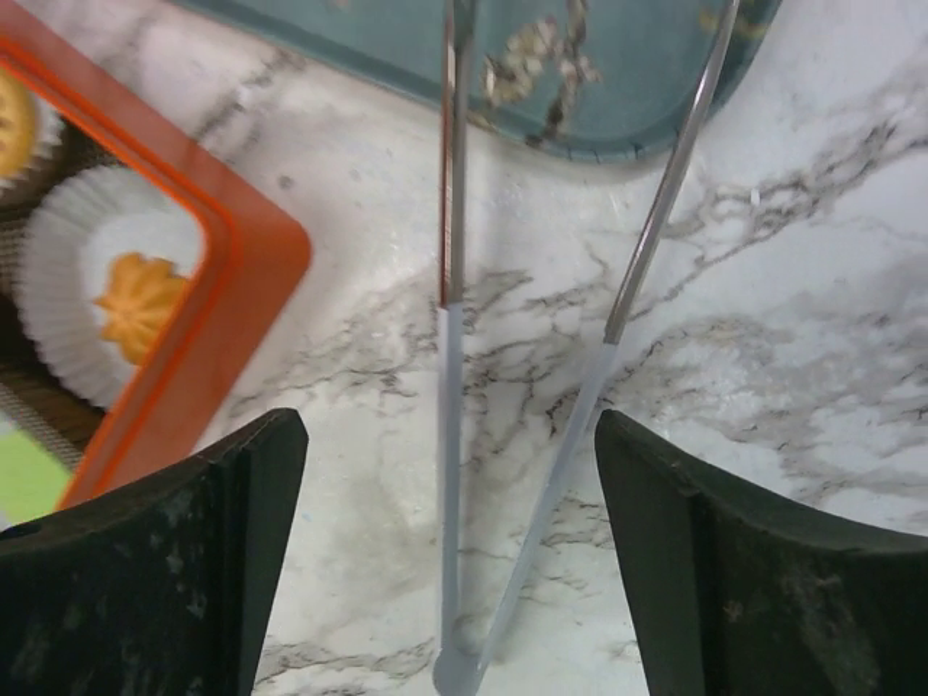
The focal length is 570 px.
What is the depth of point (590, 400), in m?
0.207
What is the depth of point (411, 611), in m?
0.231
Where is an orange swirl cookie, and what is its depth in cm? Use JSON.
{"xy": [142, 293], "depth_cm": 22.5}
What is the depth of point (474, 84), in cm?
19.7
